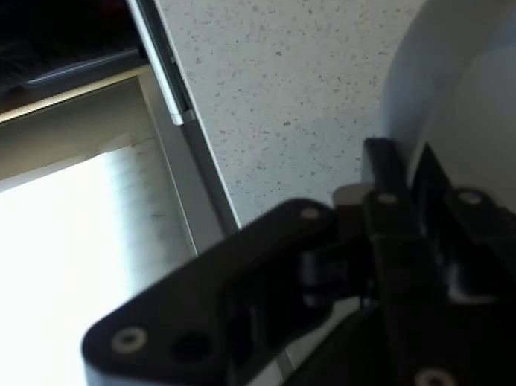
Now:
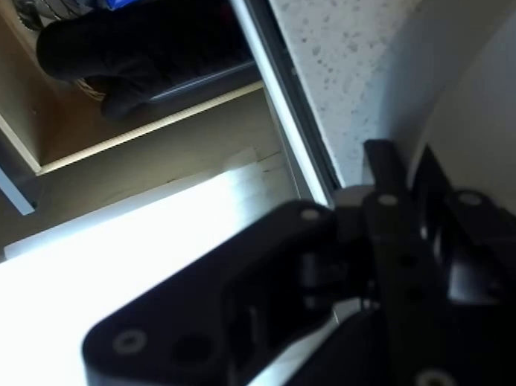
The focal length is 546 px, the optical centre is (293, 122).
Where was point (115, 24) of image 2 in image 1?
out of view
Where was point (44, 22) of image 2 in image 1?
out of view
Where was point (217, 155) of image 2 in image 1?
[91, 140]
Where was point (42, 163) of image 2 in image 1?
out of view
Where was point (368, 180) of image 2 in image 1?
on the gripper
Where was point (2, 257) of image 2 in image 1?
out of view
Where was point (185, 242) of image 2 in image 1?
[59, 215]
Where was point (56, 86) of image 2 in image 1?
out of view
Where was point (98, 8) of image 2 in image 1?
out of view
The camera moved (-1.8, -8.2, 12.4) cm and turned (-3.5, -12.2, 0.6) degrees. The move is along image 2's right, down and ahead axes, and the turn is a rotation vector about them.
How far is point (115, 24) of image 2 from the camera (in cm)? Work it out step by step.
In image 1: out of view, so can't triangulate
Estimated depth ≈ 78.4 cm
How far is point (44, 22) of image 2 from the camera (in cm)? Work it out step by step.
In image 1: out of view, so can't triangulate
Estimated depth ≈ 84.0 cm
